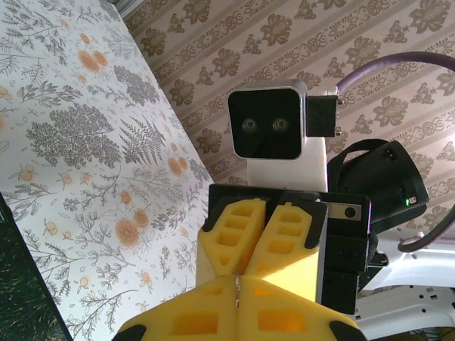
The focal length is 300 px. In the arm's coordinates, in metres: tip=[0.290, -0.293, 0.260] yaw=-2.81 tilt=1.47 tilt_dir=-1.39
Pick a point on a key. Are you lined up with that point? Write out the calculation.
Key: pixel (237, 286)
Going straight down, the gripper lands: left of the image
Gap right in the image ≈ -0.010 m (measured parallel to the ground, though from here the point appears right of the landing spot)
Gap up in the image ≈ -0.007 m
Image right, in the arm's axes = (cos(yaw), sin(yaw)) = (cos(-2.81), sin(-2.81)) = (-0.946, -0.326)
Image up, in the arm's axes = (-sin(yaw), cos(yaw)) = (0.326, -0.946)
Move = gap right · image right + gap up · image up = -0.010 · (-0.946, -0.326) + (-0.007) · (0.326, -0.946) = (0.007, 0.010) m
New position = tip + move = (0.290, -0.293) + (0.007, 0.010) = (0.297, -0.283) m
Length of the move = √(0.007² + 0.010²) = 0.012 m
Lined up (within 0.02 m)? 0.012 < 0.02, so yes
